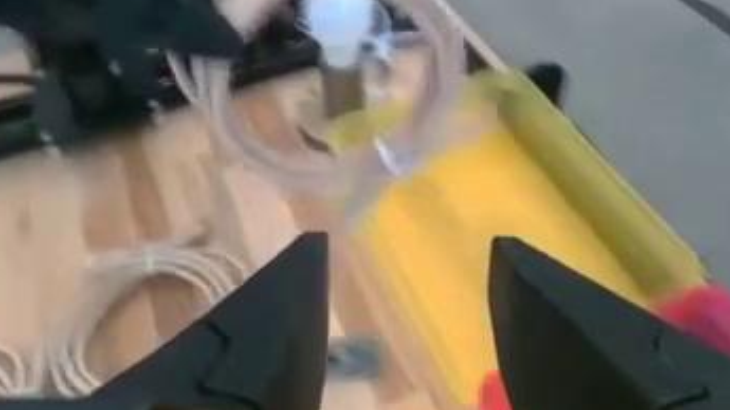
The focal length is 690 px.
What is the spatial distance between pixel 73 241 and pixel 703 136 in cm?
170.8

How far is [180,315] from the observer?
539 millimetres

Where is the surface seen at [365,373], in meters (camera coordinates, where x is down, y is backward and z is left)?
(0.118, -0.501, 0.000)

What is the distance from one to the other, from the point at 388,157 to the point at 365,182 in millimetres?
22

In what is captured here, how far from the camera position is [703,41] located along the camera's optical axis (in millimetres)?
2110

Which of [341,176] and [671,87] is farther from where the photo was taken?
[671,87]

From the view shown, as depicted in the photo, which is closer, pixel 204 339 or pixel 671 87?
pixel 204 339

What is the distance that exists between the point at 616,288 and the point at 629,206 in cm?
6.5

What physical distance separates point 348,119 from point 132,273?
215 mm

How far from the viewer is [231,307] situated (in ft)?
0.262

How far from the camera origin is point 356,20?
571 millimetres

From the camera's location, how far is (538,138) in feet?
2.024

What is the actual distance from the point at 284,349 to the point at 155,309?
1.652 ft

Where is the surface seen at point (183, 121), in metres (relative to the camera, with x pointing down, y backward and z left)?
(-0.084, -0.686, 0.182)

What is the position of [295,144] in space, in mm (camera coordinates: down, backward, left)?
(-58, -658, 67)

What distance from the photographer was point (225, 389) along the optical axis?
0.202 feet

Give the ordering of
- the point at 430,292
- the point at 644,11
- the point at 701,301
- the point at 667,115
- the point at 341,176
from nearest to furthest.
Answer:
1. the point at 341,176
2. the point at 701,301
3. the point at 430,292
4. the point at 667,115
5. the point at 644,11

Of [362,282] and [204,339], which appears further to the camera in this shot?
[362,282]

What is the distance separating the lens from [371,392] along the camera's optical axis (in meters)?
0.494

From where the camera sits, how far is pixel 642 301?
0.531m

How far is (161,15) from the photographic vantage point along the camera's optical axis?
305 millimetres

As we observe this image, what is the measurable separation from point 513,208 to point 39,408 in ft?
1.897

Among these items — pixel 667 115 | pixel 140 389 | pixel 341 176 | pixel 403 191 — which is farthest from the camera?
pixel 667 115
